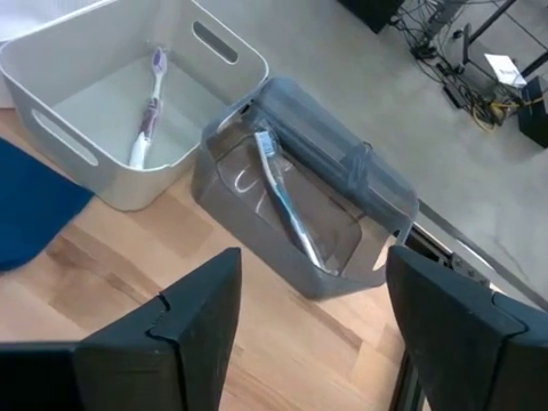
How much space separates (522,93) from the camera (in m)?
2.786

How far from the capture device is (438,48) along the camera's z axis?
279.3 cm

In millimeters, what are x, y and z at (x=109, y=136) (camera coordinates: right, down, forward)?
(-153, -64, 350)

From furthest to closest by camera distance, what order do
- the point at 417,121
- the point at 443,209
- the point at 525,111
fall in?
the point at 525,111, the point at 417,121, the point at 443,209

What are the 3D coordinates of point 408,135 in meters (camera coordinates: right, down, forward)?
(0.793, -0.415, 2.162)

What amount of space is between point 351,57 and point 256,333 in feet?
7.493

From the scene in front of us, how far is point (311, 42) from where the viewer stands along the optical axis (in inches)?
86.65

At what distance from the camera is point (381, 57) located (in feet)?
8.048

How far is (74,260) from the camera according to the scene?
291 mm

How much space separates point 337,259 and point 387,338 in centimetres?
9.3

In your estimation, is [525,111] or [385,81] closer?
[385,81]

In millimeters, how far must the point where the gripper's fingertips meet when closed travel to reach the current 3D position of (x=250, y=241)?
239

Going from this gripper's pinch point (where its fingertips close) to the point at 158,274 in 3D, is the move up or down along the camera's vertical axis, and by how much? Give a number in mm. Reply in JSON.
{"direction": "down", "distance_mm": 39}

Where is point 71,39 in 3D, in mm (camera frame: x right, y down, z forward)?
(-166, -137, 309)

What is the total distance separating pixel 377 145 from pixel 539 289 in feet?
3.928

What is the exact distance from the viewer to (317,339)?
0.342 meters

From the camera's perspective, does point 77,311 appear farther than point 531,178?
No

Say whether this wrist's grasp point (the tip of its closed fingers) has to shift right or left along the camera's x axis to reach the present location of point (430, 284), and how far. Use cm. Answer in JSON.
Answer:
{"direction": "right", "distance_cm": 1.9}

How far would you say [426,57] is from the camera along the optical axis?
2714 millimetres

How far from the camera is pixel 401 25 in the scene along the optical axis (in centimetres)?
269.7

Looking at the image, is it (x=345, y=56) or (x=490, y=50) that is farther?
(x=490, y=50)

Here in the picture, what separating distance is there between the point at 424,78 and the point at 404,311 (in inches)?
111.06

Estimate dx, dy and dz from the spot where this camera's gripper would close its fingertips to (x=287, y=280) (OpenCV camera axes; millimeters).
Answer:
(-2, 53, 244)

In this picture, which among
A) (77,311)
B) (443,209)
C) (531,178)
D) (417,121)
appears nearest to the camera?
(77,311)

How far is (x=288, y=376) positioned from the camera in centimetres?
31.4

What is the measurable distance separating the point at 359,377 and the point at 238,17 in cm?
207.6
